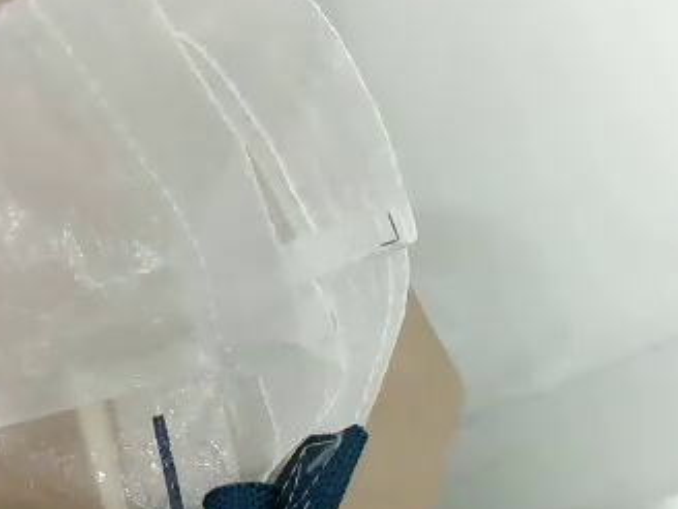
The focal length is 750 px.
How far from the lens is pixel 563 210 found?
118.8 cm

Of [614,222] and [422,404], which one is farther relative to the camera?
[614,222]

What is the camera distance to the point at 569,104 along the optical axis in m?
1.121

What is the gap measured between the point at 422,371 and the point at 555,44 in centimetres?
59.5

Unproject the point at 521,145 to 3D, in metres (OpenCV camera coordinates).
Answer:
(0.295, -0.176, 1.176)

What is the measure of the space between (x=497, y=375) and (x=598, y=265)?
283 millimetres

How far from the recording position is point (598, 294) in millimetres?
1212

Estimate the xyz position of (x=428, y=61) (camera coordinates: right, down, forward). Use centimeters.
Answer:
(14.7, -31.2, 117.9)

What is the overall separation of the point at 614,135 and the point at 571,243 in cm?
19.5

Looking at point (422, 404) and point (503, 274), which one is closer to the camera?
point (422, 404)

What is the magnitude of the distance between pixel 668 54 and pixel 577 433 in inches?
27.27

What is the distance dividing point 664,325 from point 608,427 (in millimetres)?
228

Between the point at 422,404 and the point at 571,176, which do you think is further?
the point at 571,176

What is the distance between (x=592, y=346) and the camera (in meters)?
1.248

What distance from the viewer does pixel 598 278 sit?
3.950 feet

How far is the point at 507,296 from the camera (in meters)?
1.275

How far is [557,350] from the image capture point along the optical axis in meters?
1.276

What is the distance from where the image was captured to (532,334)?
128.1 cm

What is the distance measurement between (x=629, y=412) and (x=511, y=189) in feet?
1.512

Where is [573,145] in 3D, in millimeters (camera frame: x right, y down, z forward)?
(372, -174, 1144)

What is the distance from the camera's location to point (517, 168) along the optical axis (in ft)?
3.908
